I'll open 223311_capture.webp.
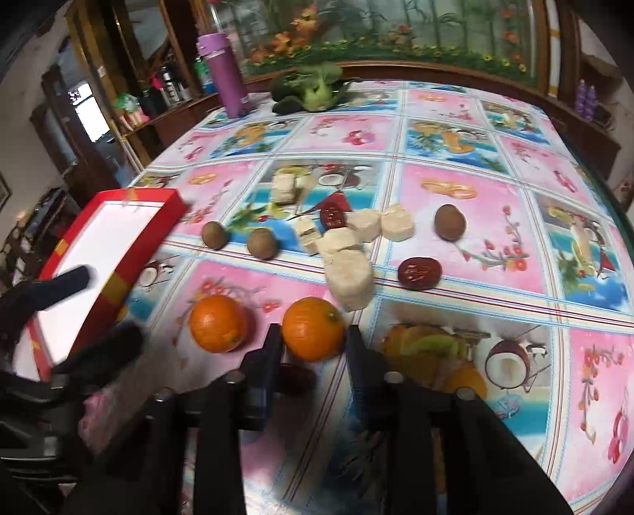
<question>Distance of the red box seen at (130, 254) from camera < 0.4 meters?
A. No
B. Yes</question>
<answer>B.</answer>
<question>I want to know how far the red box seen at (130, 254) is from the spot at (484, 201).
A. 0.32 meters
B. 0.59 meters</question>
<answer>A.</answer>
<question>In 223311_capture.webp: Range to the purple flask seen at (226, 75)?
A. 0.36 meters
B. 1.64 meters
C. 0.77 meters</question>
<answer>A.</answer>
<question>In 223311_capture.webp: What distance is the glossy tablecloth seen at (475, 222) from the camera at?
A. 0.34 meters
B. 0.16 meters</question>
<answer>B.</answer>
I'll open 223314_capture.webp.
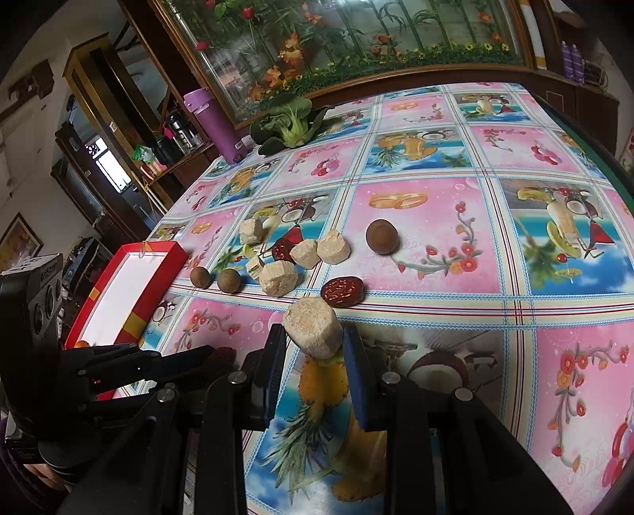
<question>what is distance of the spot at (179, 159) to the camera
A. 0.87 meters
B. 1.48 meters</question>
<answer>B.</answer>
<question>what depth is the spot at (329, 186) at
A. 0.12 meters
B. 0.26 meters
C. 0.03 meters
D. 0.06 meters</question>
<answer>B.</answer>
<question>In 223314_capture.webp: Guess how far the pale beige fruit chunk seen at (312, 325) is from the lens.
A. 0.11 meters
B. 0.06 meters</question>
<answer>A.</answer>
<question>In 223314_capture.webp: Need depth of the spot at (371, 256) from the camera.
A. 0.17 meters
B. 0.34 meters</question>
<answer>A.</answer>
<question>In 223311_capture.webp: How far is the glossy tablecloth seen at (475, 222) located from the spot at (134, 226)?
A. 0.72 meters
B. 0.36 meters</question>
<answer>B.</answer>
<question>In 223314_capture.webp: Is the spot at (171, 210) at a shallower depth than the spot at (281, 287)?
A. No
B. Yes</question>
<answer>A.</answer>
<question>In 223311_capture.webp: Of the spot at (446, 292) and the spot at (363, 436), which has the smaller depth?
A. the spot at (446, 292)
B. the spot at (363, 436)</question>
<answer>B.</answer>
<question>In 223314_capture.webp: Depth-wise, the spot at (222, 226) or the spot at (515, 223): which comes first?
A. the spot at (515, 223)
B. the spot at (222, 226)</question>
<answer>A.</answer>
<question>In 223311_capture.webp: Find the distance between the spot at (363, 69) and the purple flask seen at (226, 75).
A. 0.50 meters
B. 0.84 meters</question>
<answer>B.</answer>
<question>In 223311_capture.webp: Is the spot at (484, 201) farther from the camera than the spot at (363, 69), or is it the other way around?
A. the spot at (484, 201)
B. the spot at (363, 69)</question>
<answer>B.</answer>
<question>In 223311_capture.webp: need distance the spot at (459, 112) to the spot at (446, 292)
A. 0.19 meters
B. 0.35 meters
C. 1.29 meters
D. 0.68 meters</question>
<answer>B.</answer>
